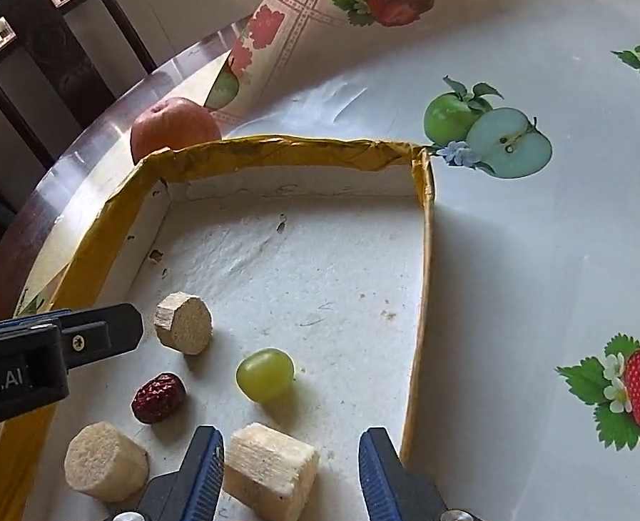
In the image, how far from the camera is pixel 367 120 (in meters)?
0.309

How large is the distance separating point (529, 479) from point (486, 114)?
0.754 ft

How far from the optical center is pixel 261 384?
19.0cm

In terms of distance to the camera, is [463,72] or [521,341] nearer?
[521,341]

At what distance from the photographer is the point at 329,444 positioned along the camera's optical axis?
179 millimetres

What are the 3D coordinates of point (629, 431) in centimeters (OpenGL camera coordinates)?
(14.3, -7.0, -15.2)

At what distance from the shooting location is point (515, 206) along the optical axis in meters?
0.240

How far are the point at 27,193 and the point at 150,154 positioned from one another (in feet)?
3.323

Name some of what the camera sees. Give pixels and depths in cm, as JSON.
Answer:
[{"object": "date", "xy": [159, 397], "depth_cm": 19.4}, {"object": "grape", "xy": [266, 373], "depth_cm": 19.1}]

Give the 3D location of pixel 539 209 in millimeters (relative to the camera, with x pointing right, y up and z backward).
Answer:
(128, 33, -234)

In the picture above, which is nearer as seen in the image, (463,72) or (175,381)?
(175,381)

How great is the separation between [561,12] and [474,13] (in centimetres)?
8.1

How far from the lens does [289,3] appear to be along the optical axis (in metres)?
0.345

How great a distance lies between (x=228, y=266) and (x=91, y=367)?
0.337 feet

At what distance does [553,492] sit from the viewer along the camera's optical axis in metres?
0.146

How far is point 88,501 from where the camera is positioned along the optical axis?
180mm

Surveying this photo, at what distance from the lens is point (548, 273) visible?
0.693 feet

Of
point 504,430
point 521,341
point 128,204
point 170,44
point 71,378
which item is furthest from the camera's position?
point 170,44
